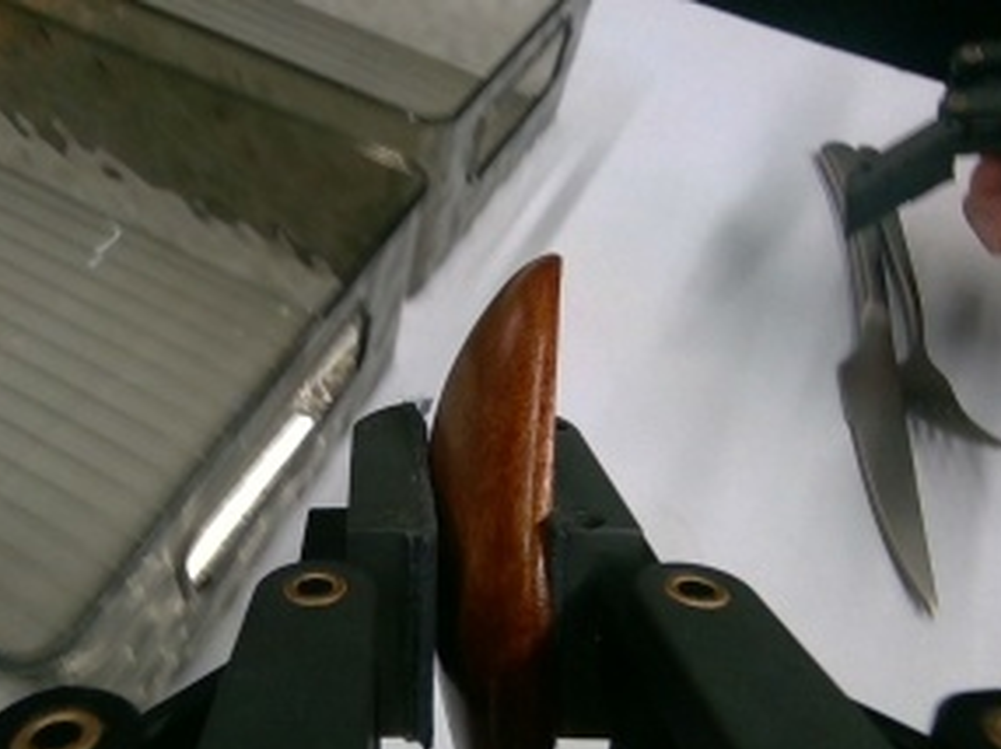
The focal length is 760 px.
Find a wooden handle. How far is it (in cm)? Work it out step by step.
Location: (498, 404)
Edges: (442, 547), (544, 547)
Apparent span = 544 - 442 = 102 px
Physical span: about 1.1 cm
Depth = focal length * physical span / apparent span = 760 * 1.1 / 102 = 8.2 cm
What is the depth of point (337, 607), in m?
0.069
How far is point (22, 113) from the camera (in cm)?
27.0
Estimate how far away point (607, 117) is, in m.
0.358
